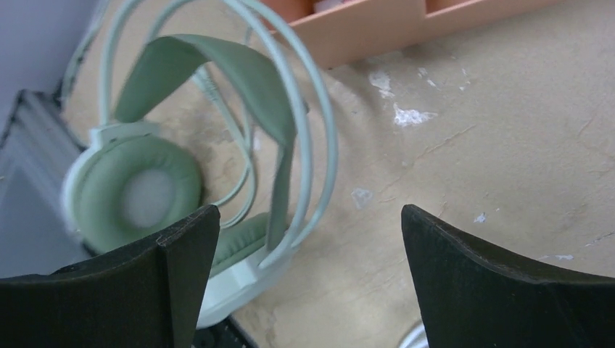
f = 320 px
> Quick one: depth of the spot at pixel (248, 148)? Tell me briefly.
From the viewpoint of this photo, the spot at pixel (248, 148) is 28 centimetres away.
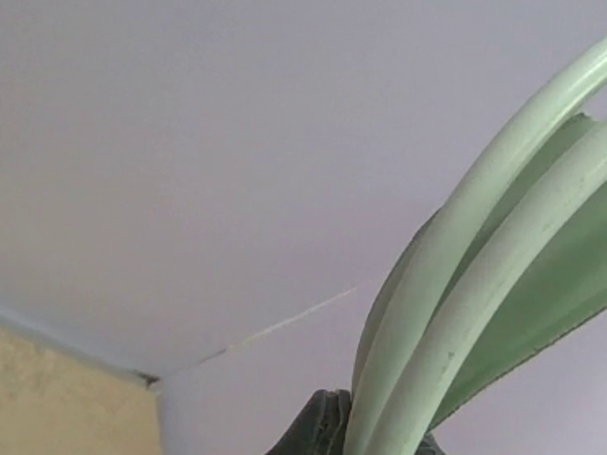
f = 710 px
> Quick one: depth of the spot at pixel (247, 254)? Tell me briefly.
From the viewpoint of this photo, the spot at pixel (247, 254) is 92 centimetres away.
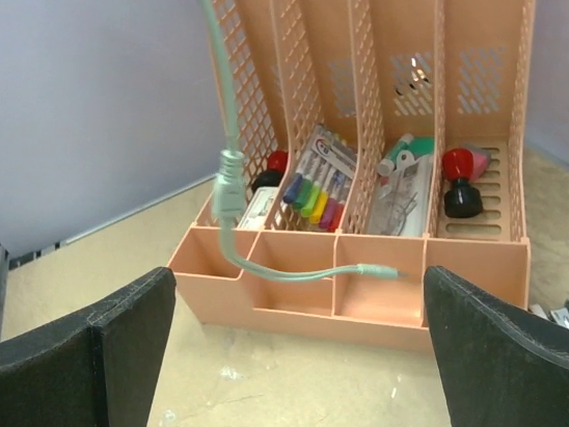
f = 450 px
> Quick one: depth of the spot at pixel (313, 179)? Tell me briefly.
From the viewpoint of this photo, the spot at pixel (313, 179) is 52 centimetres away.
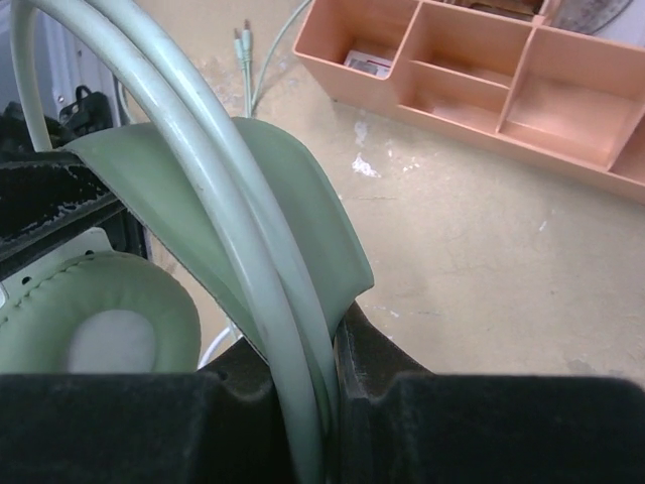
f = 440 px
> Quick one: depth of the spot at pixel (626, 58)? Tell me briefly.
From the viewpoint of this photo, the spot at pixel (626, 58) is 27 centimetres away.
